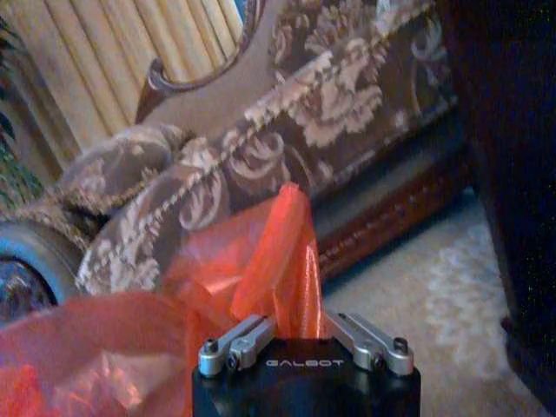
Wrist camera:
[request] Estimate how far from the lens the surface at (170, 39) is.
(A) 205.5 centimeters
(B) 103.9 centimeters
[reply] (A)
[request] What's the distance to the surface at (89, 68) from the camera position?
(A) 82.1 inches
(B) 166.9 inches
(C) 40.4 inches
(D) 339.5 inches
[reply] (A)
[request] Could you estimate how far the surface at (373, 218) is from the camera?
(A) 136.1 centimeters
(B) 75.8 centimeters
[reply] (B)
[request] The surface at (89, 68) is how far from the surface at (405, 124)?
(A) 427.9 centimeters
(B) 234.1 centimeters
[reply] (B)
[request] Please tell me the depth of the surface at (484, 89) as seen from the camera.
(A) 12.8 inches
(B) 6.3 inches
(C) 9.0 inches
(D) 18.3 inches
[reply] (A)
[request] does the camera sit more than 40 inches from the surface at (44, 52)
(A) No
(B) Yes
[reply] (B)
